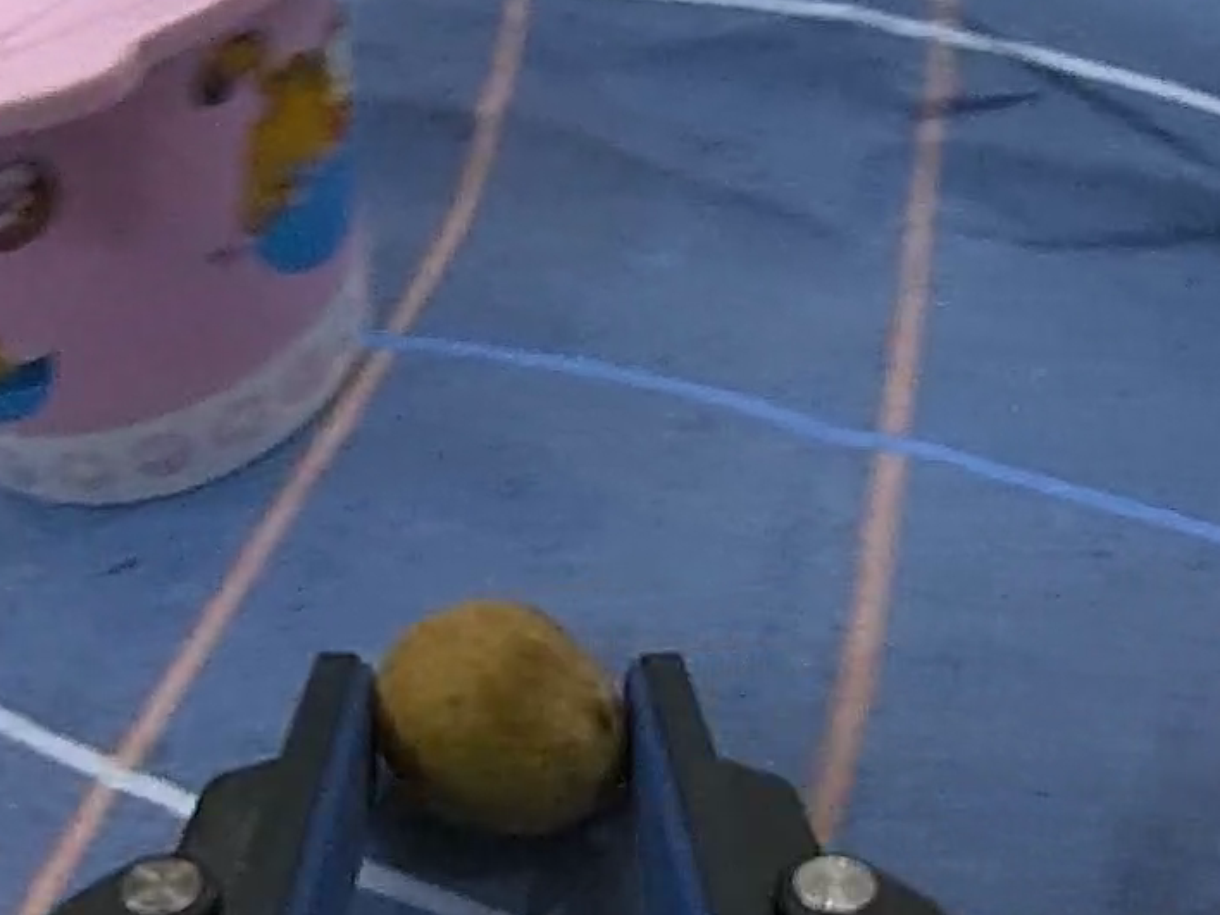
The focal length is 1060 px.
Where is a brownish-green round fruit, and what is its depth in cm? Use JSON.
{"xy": [502, 724], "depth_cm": 10.7}
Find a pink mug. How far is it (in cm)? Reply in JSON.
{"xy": [61, 111], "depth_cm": 10.8}
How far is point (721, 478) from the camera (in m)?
0.163
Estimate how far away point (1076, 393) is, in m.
0.167
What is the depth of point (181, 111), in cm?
12.4
